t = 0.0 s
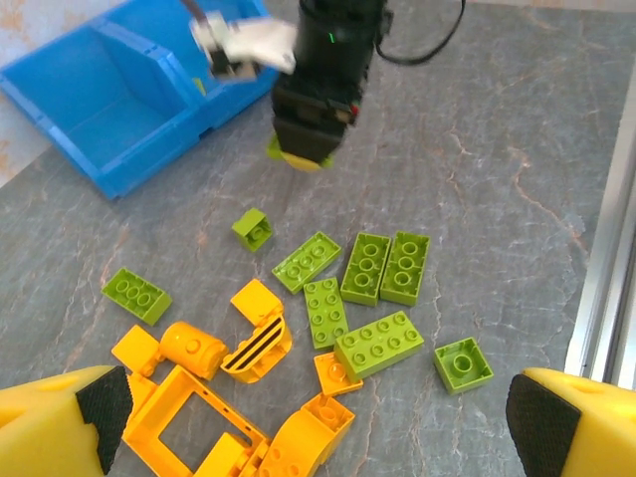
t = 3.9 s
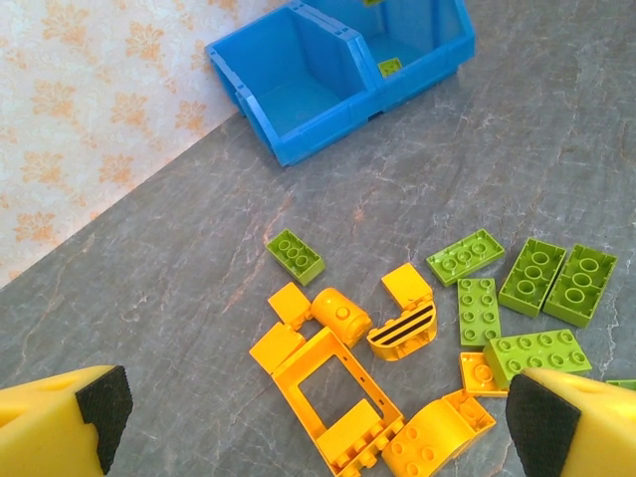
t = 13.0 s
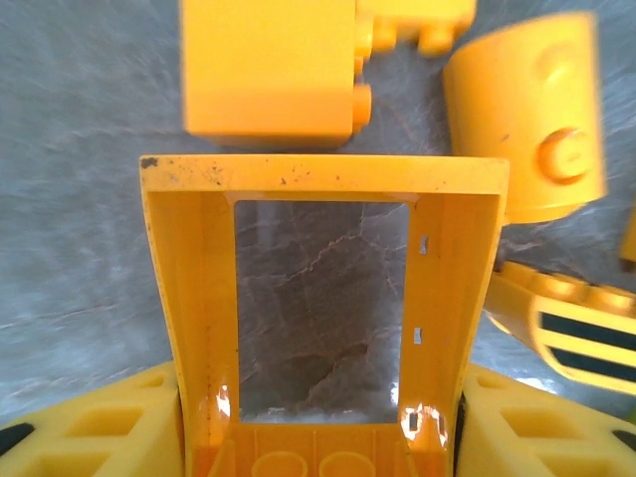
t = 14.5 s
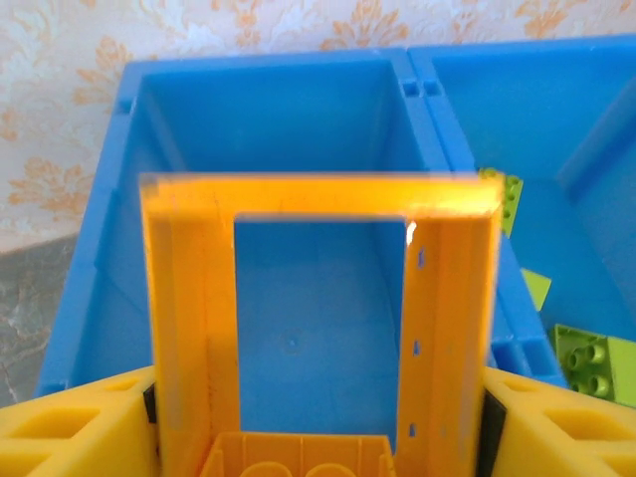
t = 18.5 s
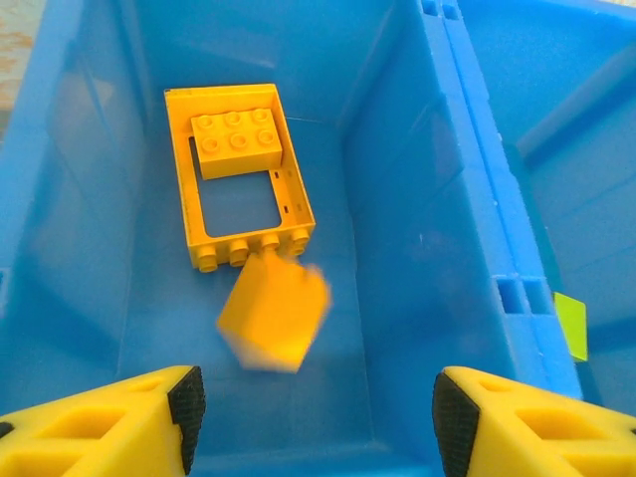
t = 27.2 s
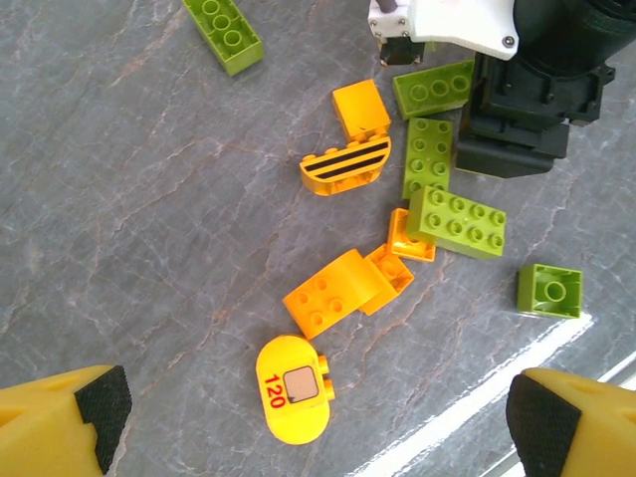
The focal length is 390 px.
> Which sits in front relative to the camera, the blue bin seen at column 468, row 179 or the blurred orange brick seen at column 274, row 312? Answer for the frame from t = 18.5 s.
The blue bin
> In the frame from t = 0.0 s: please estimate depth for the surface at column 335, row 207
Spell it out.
Seventeen inches
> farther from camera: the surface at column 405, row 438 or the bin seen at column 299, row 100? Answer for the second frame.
The bin seen at column 299, row 100
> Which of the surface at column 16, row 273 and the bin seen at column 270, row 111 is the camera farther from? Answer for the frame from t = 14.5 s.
The surface at column 16, row 273
